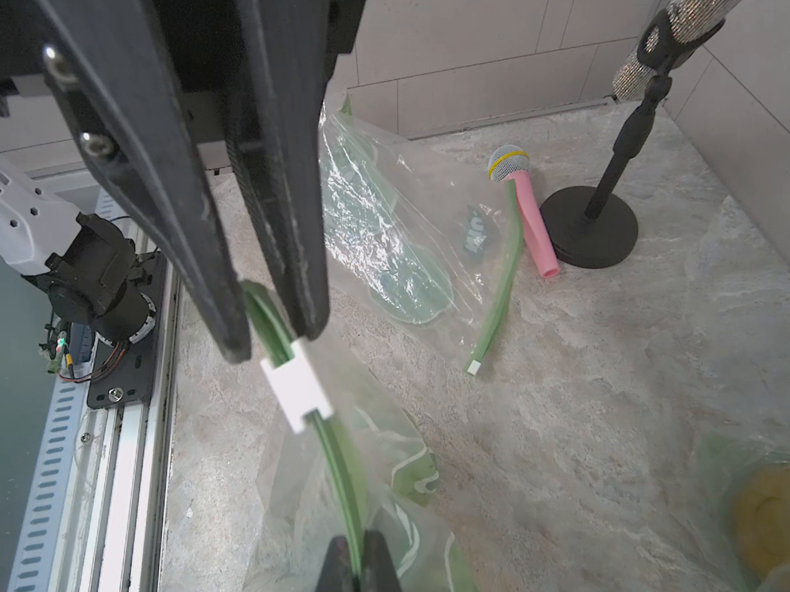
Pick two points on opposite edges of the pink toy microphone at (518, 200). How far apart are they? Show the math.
Actual size ≈ 16.1 cm
Endpoints: (503, 146), (538, 270)
Apparent size = sqrt((538 - 503)^2 + (270 - 146)^2) = 129 px
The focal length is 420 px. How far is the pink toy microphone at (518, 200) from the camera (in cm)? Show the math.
Depth = focal length * actual size / apparent size = 420 * 16.1 / 129 = 52.4 cm
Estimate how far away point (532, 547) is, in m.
0.375
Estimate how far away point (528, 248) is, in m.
0.527
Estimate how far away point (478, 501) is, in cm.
39.7
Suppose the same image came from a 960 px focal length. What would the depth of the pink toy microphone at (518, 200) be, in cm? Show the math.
Depth = focal length * actual size / apparent size = 960 * 16.1 / 129 = 119.8 cm
